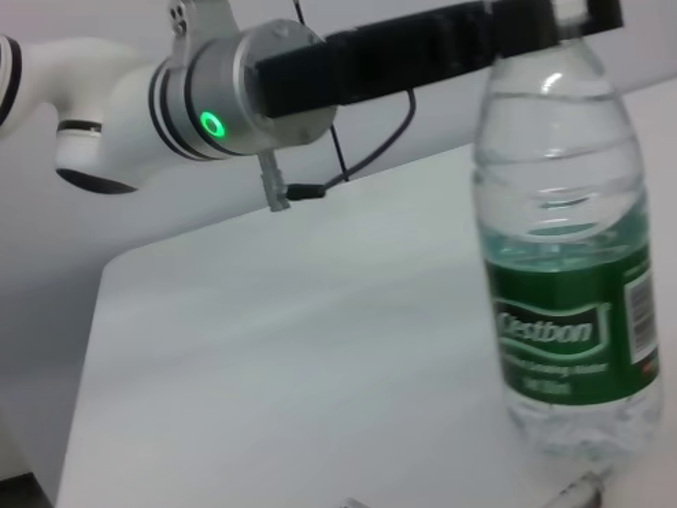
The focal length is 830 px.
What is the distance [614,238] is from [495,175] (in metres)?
0.045

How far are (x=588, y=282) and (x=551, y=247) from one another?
18mm

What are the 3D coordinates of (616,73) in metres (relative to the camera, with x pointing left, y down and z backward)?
(-0.260, -0.170, -0.785)

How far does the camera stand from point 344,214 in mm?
718

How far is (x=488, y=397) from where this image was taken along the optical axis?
1.495 feet

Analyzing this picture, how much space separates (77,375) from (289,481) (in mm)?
440

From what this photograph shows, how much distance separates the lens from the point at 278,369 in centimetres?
53.3

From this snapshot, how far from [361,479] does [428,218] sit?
0.290 m

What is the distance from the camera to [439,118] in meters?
0.783

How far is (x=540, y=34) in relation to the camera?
27.4 cm

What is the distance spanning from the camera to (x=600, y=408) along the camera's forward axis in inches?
12.18

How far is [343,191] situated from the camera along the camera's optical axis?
0.764 meters

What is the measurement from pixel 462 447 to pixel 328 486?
0.072m

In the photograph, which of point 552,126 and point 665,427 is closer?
point 552,126

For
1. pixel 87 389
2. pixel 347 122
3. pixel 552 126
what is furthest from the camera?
pixel 347 122

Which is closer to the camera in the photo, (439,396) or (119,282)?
(439,396)

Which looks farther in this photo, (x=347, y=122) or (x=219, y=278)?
(x=347, y=122)

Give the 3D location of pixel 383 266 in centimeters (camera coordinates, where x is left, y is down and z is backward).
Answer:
(-3.3, 0.9, -61.8)

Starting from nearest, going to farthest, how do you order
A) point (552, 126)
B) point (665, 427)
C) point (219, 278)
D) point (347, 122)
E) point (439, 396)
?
point (552, 126) → point (665, 427) → point (439, 396) → point (219, 278) → point (347, 122)

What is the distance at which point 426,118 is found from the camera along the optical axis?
0.782 meters

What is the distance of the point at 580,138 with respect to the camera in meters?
0.276

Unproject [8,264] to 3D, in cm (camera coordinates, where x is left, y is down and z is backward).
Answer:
(29.6, 1.0, -75.1)

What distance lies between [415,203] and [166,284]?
218 millimetres
